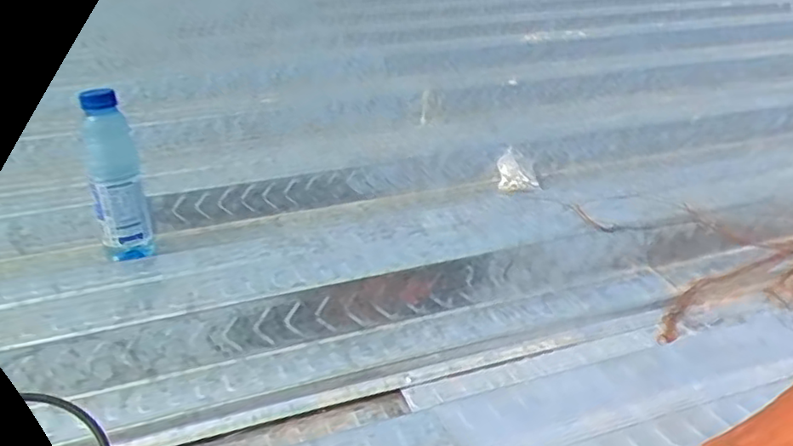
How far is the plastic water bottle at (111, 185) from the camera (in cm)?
79.3
